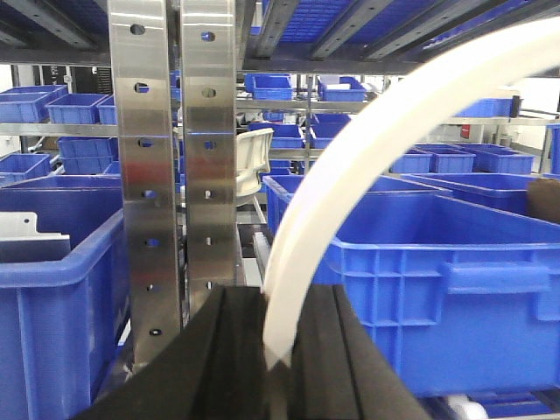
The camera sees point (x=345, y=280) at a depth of 424 millimetres.
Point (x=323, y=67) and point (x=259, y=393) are 1058 millimetres apart.
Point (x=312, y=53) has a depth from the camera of 1016 millimetres.
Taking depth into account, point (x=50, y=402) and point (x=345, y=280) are 278 millimetres apart.
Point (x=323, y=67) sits 1073 millimetres from the camera.
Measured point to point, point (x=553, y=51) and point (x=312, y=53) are 981 millimetres apart.
